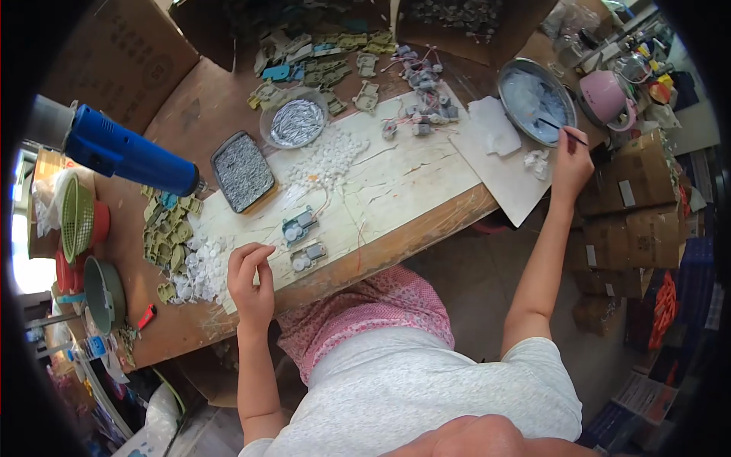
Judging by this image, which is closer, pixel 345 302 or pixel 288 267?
pixel 288 267

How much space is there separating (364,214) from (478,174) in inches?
8.33

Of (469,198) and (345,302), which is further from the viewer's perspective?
(345,302)

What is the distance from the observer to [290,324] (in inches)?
18.35

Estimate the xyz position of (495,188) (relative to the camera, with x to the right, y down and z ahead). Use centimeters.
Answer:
(21.9, -7.4, 37.7)

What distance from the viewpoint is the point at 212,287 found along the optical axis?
0.338 metres

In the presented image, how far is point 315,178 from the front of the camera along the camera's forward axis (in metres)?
0.358

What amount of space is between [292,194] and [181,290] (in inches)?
11.63

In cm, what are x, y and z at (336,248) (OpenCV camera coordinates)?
(-5.6, 2.9, 36.0)

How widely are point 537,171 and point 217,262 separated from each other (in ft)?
2.021

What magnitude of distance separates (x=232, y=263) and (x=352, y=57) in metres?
0.417

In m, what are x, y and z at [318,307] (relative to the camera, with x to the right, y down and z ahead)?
(-0.119, 0.169, 0.484)

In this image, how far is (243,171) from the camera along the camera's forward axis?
0.349 metres

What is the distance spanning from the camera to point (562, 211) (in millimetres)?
269

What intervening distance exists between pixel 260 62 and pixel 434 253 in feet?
3.221

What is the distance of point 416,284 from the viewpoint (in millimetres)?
488

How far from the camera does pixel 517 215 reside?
0.372 meters

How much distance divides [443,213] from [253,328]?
0.339m

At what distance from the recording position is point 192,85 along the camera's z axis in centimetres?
34.6

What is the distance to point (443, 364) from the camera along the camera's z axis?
0.220m
